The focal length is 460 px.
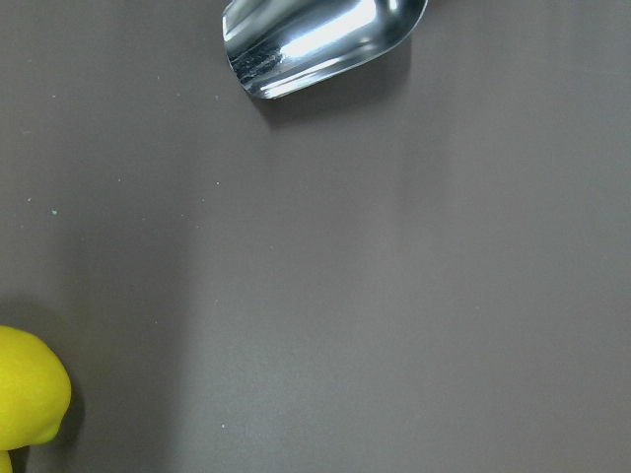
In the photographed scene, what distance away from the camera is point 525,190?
13.73 inches

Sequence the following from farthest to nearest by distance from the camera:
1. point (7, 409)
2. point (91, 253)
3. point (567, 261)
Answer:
point (567, 261) > point (91, 253) > point (7, 409)

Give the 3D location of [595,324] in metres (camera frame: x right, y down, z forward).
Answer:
(0.218, 0.070, 0.356)

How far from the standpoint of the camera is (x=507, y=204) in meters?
0.348

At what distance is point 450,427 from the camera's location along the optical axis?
0.352 metres

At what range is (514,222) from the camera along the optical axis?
0.349 meters

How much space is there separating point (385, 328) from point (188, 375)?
0.151 metres

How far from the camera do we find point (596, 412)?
0.359 metres

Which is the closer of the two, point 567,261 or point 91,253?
point 91,253

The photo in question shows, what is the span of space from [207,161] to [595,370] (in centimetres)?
34.1

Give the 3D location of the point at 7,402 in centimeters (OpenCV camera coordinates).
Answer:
(-18.7, 10.1, 27.3)

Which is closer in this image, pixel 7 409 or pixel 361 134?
pixel 7 409

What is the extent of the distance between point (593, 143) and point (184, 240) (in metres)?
0.319

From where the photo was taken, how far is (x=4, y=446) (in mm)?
279

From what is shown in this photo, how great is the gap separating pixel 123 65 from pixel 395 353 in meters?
0.292

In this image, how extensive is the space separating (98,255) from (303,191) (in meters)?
0.156

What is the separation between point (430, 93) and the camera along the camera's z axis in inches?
13.45

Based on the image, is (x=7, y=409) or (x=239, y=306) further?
(x=239, y=306)

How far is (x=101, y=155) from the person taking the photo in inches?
12.93

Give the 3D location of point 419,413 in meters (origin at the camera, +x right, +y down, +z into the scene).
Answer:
(0.079, 0.137, 0.350)

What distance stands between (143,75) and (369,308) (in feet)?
0.781

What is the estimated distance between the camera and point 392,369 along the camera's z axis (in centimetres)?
34.8

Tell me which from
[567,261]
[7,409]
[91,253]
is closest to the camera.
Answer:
[7,409]
